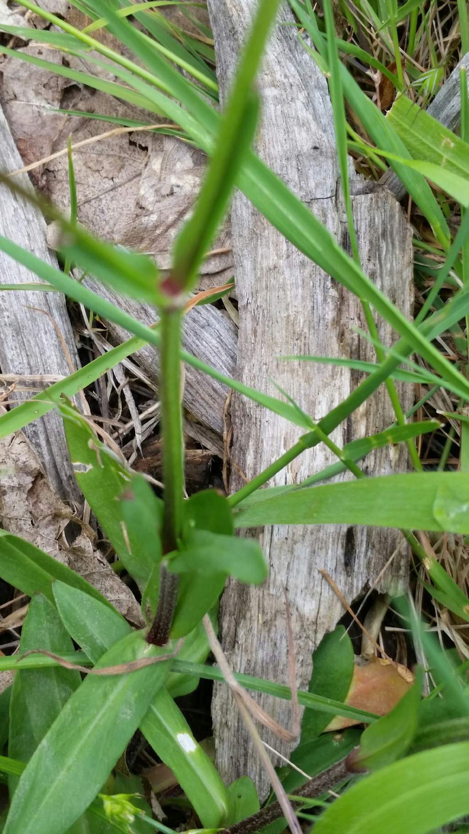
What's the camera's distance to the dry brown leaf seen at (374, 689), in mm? Approximately 335 mm.
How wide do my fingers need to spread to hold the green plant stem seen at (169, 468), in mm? 5 mm or so.
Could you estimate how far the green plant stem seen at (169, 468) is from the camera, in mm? Looks like 203 mm.
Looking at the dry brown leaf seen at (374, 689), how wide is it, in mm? It's about 25 mm across.
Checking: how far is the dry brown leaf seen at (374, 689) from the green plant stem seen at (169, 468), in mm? roughly 188 mm
